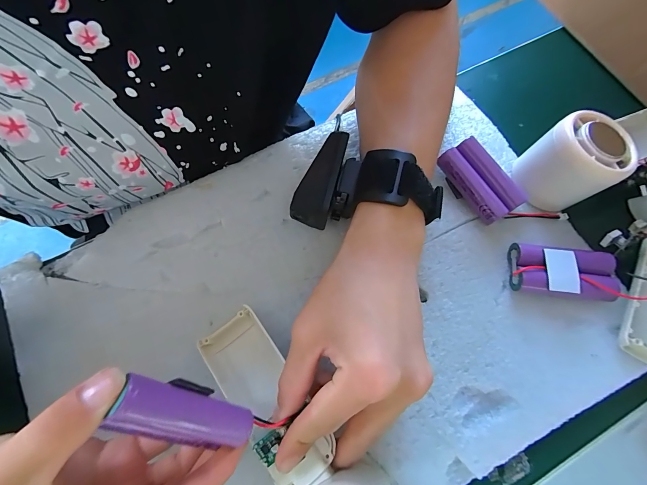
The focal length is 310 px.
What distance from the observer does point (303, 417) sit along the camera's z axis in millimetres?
161

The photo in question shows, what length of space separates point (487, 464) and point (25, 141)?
336 mm

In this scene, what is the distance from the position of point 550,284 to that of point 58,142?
325mm

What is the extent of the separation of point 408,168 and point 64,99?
20.4 centimetres

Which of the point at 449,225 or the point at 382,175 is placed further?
the point at 449,225

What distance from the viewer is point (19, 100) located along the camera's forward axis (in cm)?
16.7

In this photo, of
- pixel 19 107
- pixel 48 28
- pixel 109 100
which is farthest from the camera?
pixel 109 100

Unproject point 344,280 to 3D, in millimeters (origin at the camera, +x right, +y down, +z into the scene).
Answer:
(12, 21, 172)

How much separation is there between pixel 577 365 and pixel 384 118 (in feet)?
0.716

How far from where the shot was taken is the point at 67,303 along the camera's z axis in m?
0.228

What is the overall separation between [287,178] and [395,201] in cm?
10.2

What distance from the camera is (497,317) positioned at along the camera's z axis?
229 mm

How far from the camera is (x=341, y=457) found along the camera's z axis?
0.577ft

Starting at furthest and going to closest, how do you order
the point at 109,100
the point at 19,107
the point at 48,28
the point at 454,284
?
the point at 454,284 → the point at 109,100 → the point at 19,107 → the point at 48,28

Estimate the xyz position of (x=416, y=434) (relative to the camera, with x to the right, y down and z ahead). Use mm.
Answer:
(61, 125, 205)

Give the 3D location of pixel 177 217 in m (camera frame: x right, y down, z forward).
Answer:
(-0.114, -0.020, 0.245)

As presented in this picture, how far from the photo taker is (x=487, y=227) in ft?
0.806

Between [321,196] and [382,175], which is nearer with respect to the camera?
[382,175]

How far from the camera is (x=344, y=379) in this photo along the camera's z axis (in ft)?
0.482

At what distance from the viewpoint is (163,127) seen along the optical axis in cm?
22.0

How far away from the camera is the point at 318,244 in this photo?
0.244 meters

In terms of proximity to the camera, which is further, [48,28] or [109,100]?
[109,100]

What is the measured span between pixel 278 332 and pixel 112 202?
0.154m
